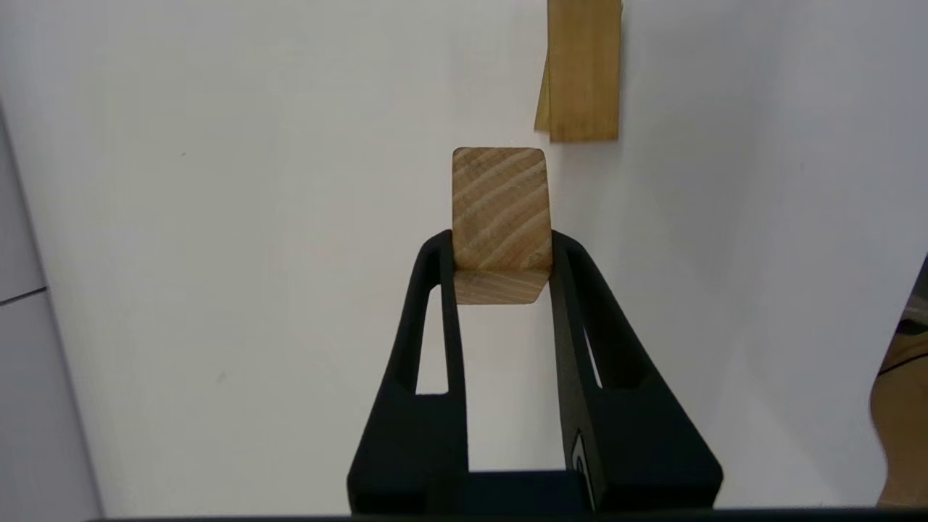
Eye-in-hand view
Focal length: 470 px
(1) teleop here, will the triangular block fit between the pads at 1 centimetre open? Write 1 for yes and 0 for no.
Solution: 0
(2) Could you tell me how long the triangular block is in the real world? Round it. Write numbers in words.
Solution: four centimetres
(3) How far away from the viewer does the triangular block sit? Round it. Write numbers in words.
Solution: twelve centimetres
